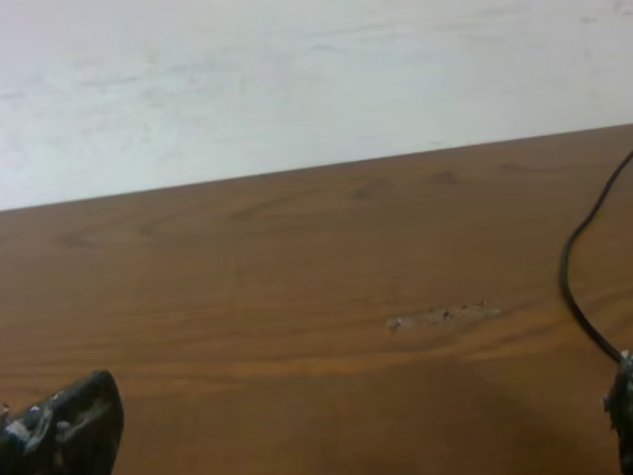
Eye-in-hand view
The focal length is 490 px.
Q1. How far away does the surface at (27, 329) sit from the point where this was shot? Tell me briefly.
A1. That's 0.429 m.

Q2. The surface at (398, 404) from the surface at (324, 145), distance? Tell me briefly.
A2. That's roughly 0.377 m.

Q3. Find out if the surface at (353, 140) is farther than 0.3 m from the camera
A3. yes

